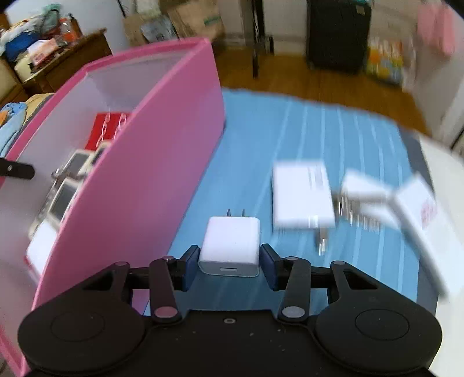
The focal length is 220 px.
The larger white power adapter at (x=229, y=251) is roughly 3.4 centimeters across.
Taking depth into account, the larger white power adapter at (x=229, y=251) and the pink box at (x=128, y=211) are 6.5 centimeters apart.
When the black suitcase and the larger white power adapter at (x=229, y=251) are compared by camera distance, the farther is the black suitcase.
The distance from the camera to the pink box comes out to 11.8 centimeters.
